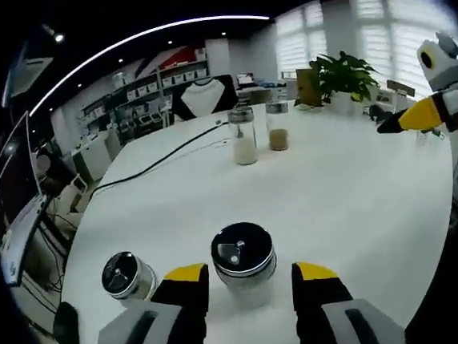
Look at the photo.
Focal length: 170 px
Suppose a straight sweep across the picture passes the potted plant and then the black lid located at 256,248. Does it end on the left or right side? left
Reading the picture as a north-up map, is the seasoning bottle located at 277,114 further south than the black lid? no
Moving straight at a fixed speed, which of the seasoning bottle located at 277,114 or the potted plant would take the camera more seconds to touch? the potted plant
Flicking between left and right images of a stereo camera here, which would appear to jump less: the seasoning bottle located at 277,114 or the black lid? the seasoning bottle
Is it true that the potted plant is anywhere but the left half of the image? yes
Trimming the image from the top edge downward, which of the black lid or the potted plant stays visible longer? the black lid
